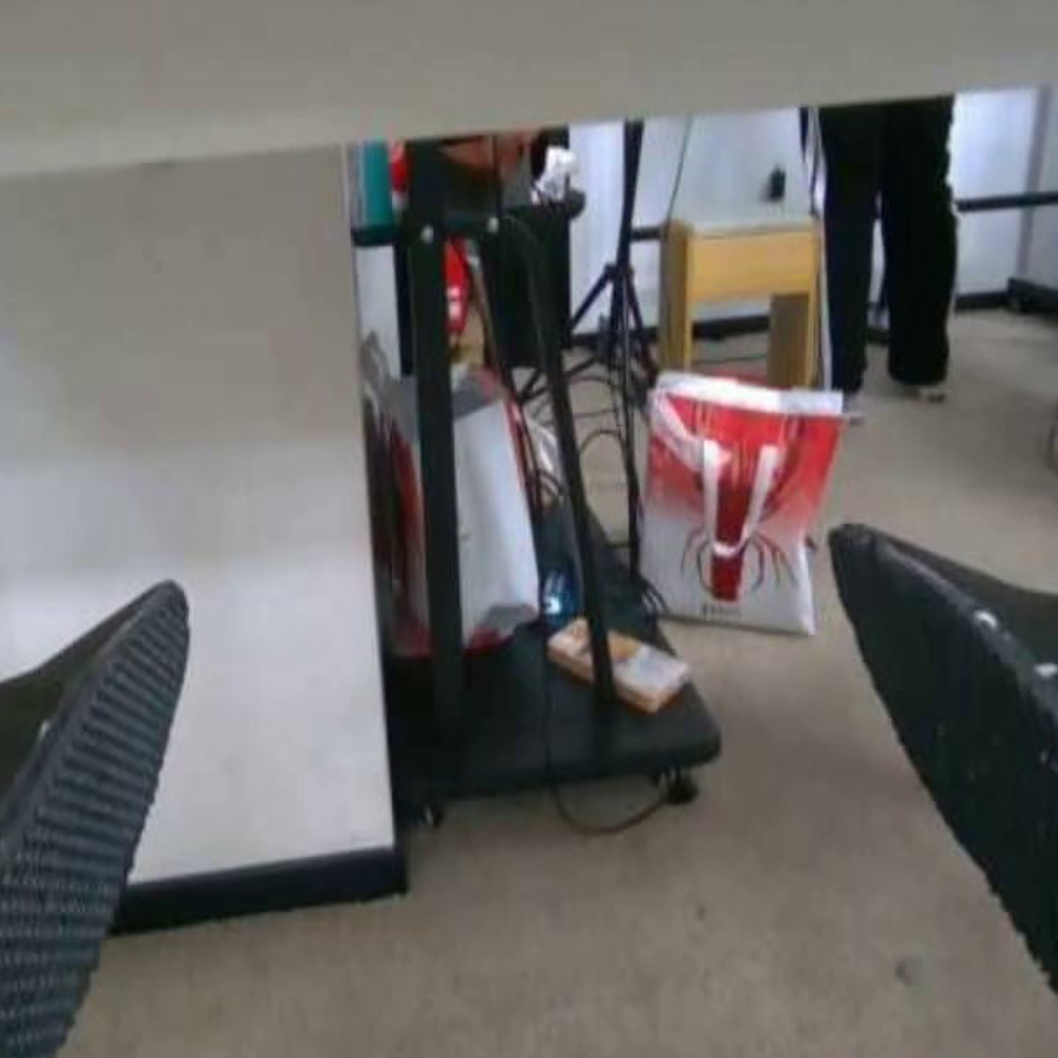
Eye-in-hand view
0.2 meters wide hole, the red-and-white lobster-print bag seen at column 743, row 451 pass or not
Nope
